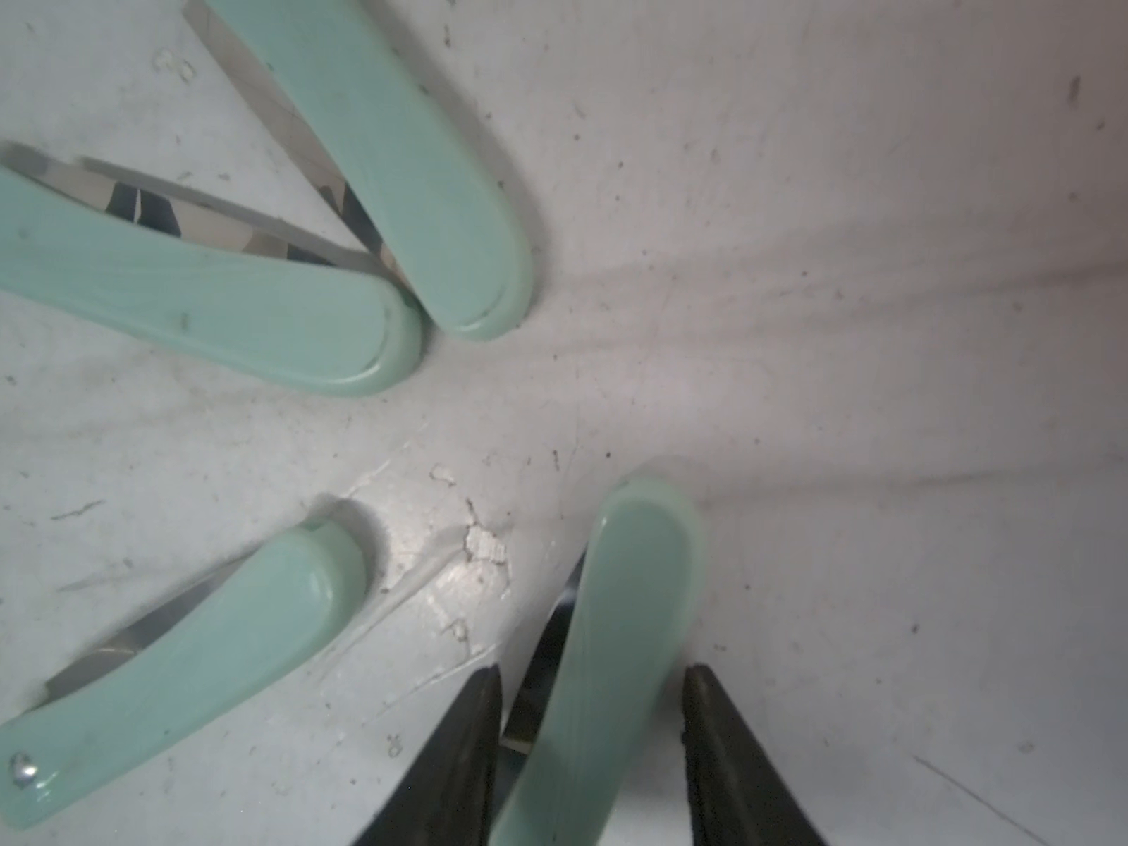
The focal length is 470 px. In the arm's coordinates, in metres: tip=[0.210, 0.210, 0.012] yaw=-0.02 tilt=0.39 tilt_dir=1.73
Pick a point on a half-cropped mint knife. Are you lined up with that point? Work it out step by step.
Half-cropped mint knife: pixel (639, 572)
Spot straight below the gripper: (594, 693)
Error right in the image ≈ 0.008 m
Error up in the image ≈ 0.025 m
Image right, in the arm's axes = (cos(yaw), sin(yaw)) = (cos(-0.02), sin(-0.02)) = (1.000, -0.020)
Image up, in the arm's axes = (-sin(yaw), cos(yaw)) = (0.020, 1.000)
Move = error right · image right + error up · image up = 0.008 · (1.000, -0.020) + 0.025 · (0.020, 1.000) = (0.009, 0.025) m
Target = tip + move = (0.210, 0.210) + (0.009, 0.025) = (0.219, 0.235) m
Length of the move = √(0.009² + 0.025²) = 0.027 m
Lined up (within 0.02 m)? 0.027 ≥ 0.02, so no
